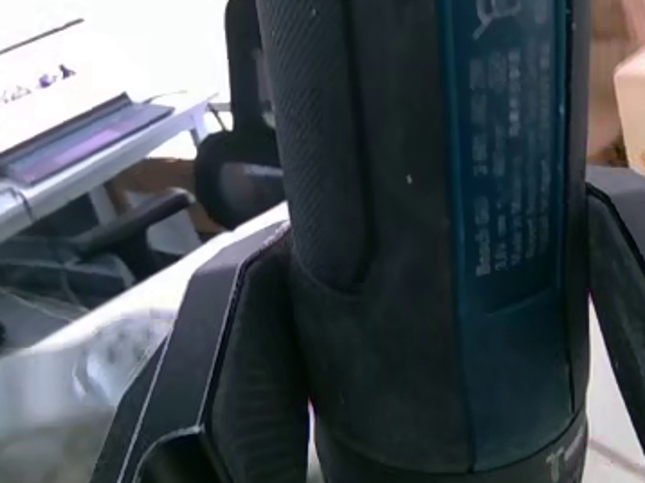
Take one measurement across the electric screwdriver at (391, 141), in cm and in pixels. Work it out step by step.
Physical span: about 3.2 cm
Endpoints: (280, 141), (584, 141)
Apparent span = 584 - 280 = 304 px
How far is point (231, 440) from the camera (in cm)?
6.4
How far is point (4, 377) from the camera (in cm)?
27.4
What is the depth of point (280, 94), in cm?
7.2
